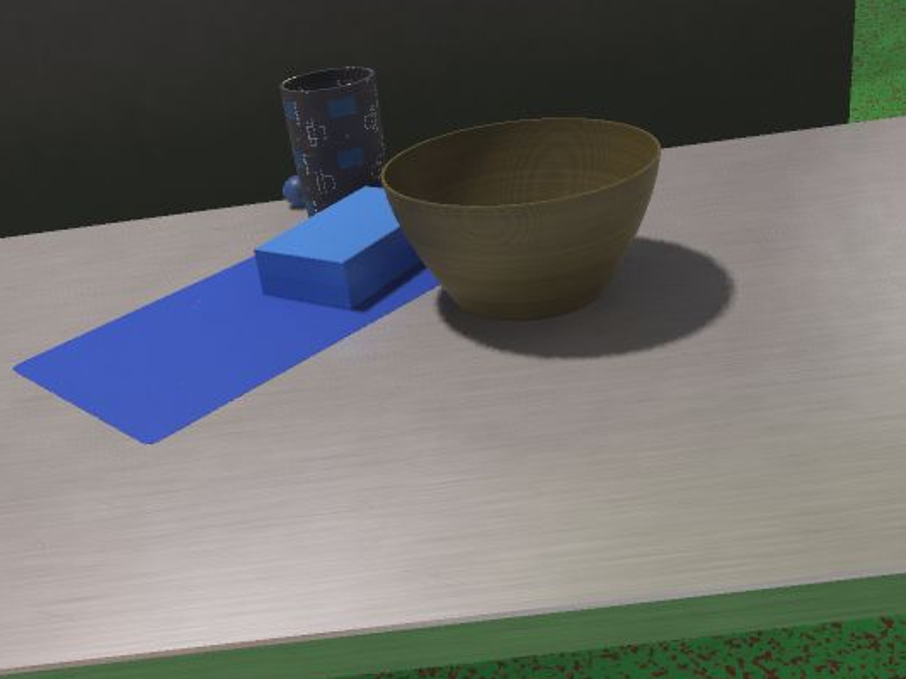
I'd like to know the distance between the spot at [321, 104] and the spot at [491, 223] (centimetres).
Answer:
32.2 centimetres
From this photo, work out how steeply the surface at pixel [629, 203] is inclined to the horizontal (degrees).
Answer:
76 deg
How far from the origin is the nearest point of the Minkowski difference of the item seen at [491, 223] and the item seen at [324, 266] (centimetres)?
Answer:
2.9 centimetres
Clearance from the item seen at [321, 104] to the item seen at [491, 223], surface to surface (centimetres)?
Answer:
13.5 centimetres
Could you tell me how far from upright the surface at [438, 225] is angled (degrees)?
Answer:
13 deg
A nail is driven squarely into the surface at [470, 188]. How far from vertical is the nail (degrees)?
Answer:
68 deg
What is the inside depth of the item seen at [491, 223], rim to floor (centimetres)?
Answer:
10.1 centimetres
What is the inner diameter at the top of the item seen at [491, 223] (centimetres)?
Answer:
20.6 centimetres
